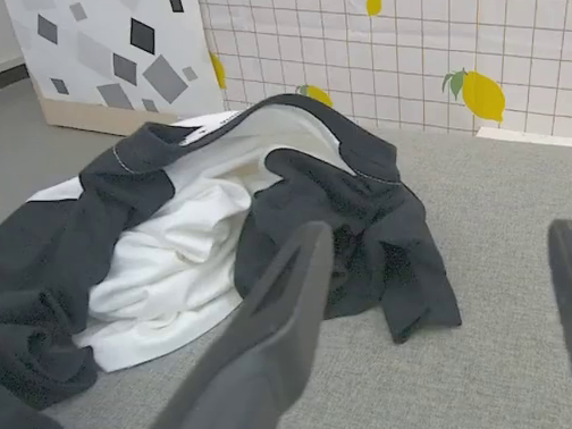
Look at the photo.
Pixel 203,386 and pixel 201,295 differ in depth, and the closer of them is pixel 203,386.
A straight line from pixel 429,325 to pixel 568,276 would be 20.8 cm long.
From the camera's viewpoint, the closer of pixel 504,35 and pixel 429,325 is pixel 429,325.
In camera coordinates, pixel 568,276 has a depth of 9.0 cm.
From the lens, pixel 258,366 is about 8.0 cm away.
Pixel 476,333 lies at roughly 28.0 cm from the camera.
